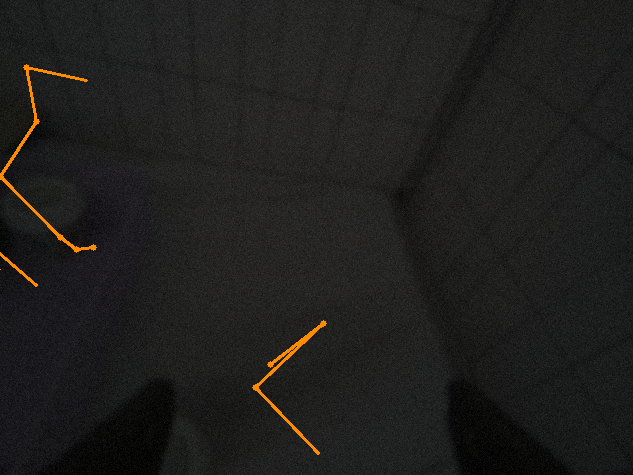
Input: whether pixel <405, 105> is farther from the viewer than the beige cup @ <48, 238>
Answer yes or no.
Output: yes
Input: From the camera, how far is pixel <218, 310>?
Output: It's roughly 0.356 m from the lens.
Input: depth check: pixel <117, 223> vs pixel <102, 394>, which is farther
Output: Pixel <117, 223> is the farther one.
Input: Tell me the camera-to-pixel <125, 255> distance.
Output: 0.314 m or so.
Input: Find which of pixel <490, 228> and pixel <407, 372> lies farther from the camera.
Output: Pixel <490, 228>.
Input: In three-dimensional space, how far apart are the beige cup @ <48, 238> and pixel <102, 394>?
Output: Approximately 0.173 m.
